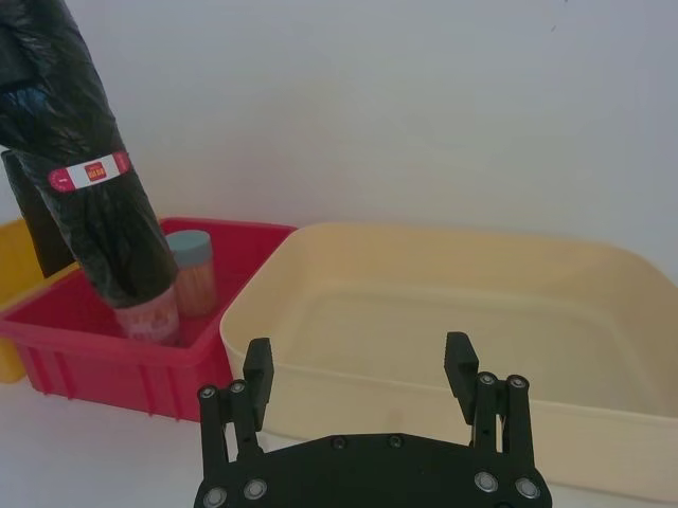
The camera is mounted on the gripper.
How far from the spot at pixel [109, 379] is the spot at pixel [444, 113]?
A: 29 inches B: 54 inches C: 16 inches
C
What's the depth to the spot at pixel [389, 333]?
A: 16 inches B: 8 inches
A
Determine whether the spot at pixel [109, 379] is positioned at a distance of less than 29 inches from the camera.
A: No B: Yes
B
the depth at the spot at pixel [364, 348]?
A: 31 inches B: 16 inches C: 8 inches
B
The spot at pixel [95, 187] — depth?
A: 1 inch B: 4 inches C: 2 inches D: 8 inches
D
